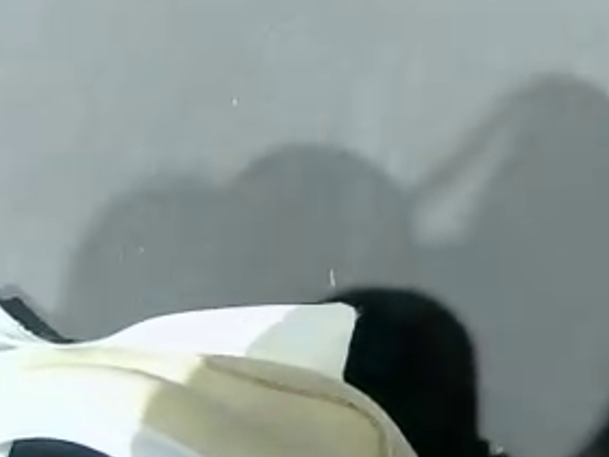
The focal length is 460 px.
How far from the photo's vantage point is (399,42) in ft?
0.596

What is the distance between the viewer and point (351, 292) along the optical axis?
0.162 metres

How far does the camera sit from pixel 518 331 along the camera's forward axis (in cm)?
15.1

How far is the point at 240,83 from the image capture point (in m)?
0.186

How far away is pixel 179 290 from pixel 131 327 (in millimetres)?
24

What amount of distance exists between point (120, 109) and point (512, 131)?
0.545 ft

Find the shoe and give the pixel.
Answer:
[162,453]

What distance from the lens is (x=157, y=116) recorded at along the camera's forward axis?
188 millimetres

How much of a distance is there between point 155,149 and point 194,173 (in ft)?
0.074

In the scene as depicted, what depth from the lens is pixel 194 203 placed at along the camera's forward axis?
177 millimetres

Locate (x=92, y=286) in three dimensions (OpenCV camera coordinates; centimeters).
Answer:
(-8.9, 2.0, 17.6)

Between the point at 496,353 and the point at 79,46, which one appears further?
the point at 79,46

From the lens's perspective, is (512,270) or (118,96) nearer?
(512,270)

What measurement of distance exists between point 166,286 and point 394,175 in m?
0.095

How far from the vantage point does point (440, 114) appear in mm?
173

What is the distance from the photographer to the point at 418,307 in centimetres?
15.8

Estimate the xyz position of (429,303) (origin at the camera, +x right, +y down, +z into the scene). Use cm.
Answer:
(4.4, 2.6, 15.8)
